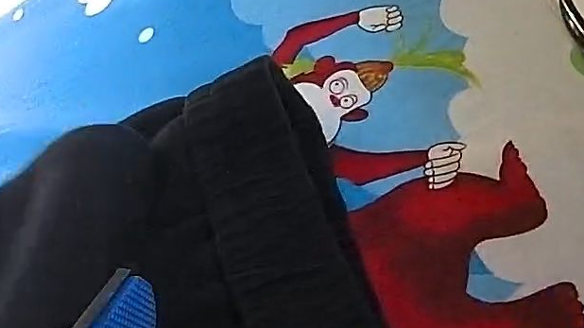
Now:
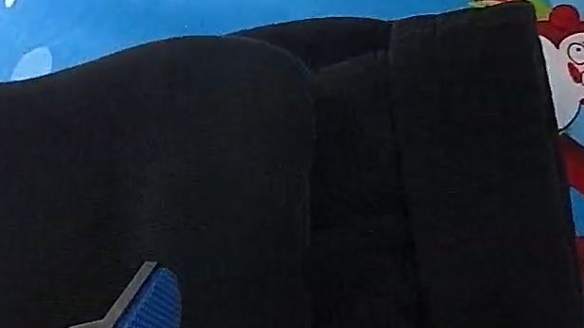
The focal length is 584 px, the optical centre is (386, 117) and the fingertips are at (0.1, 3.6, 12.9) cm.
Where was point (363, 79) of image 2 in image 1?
[173, 135]
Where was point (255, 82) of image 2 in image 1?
[109, 154]
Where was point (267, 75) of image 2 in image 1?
[117, 147]
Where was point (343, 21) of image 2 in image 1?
[161, 104]
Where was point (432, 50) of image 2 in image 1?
[211, 103]
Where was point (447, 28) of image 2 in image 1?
[219, 86]
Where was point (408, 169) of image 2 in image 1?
[207, 191]
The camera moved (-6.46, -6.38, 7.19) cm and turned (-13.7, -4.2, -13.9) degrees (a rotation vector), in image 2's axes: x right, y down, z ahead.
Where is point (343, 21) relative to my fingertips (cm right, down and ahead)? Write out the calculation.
Same point in image 1: (161, 104)
Lens distortion: too large to triangulate
Estimated depth ~ 19.9 cm
Right of the camera = (x - centre x) * depth / focal length = (343 - 386) * 19.9 / 584 = -1.5 cm
Down from the camera = (y - centre y) * depth / focal length = (21 - 117) * 19.9 / 584 = -3.3 cm
Offset = (right, down, depth) - fingertips = (-1.5, -3.3, 19.9) - (0.1, 3.6, 12.9) = (-1.6, -6.9, 7.0) cm
Is that point where the fingertips would close? no
